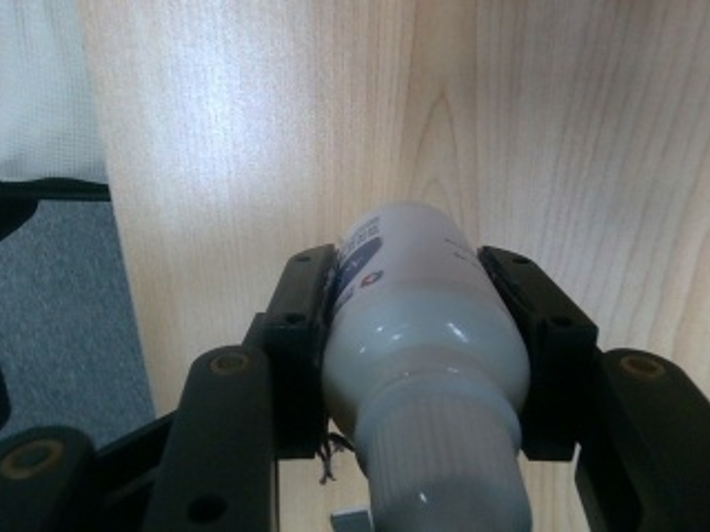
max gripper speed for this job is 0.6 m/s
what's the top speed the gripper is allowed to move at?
the gripper's top speed is 0.6 m/s.
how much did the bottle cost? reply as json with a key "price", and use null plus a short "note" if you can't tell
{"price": null, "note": "can't tell the price from the photo"}
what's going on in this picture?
a black gripper is holding a white plastic bottle above a light wood-grain surface, with a bit of grey-blue floor and a pale mesh-like item off to the left.
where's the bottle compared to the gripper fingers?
between the two fingers
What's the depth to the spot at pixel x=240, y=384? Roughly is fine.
0.07 m
